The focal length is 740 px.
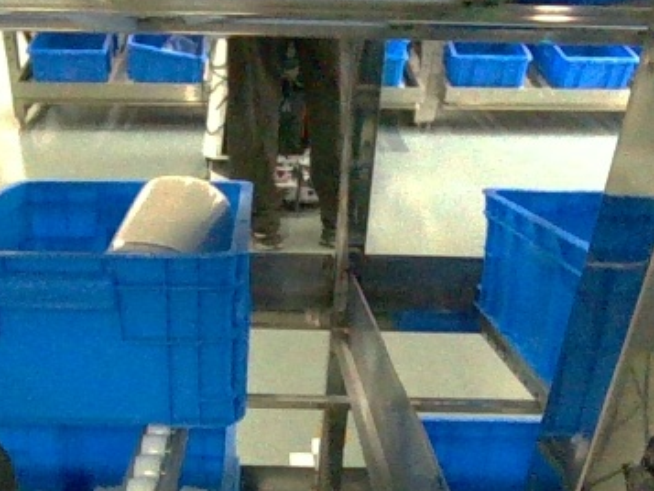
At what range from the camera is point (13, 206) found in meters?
0.936

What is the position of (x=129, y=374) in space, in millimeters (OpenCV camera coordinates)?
(-172, 113, 626)

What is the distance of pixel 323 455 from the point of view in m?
1.187

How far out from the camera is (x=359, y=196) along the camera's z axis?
0.991 meters

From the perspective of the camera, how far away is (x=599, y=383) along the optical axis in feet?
0.795

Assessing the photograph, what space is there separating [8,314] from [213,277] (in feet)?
0.581

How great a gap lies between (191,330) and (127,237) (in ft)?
0.991

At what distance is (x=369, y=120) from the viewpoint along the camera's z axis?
94.8 cm

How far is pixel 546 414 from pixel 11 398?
504 mm

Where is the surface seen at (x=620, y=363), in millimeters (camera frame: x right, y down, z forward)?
(90, 37, 232)

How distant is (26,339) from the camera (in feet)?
1.994

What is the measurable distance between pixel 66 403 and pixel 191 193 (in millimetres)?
357

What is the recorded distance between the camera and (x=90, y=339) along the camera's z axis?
2.011ft

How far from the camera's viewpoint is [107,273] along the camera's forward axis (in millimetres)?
594

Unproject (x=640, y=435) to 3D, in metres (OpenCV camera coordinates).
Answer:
(0.101, 0.062, 0.241)

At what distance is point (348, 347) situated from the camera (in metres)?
0.950
